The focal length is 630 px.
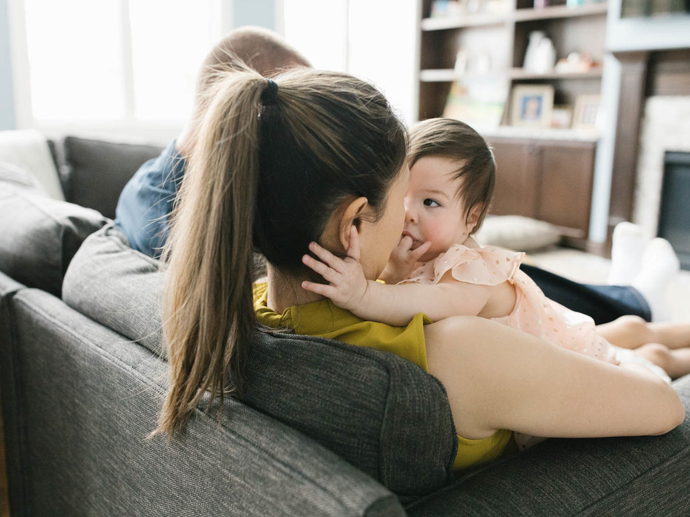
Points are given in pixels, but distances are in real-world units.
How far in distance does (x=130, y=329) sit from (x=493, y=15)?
4.88 metres

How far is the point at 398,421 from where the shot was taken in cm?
71

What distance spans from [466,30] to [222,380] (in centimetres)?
578

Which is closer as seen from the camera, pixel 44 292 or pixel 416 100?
pixel 44 292

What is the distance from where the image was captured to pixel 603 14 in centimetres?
489

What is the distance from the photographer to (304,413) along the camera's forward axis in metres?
0.75

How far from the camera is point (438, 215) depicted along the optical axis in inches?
45.2

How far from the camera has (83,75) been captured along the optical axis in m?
4.96

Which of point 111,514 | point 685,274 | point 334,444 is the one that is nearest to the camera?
point 334,444

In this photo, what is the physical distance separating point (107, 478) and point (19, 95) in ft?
13.3

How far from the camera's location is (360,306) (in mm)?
851

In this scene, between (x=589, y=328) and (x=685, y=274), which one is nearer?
(x=589, y=328)

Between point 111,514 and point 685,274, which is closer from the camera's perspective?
point 111,514

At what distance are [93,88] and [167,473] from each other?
4.82 metres

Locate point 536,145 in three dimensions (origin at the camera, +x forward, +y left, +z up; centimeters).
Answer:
(487, -147, 86)

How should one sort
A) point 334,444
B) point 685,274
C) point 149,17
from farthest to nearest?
point 149,17 > point 685,274 > point 334,444

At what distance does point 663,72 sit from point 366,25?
10.8 feet

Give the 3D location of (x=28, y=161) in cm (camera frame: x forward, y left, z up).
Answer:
(259, 130, 40)

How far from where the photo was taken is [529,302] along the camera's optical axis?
1133mm

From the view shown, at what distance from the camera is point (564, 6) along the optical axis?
475 cm

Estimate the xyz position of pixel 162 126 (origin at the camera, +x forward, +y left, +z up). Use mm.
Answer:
(5286, 1527, 1107)

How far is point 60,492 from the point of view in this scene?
4.06 ft

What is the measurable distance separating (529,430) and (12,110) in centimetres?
448
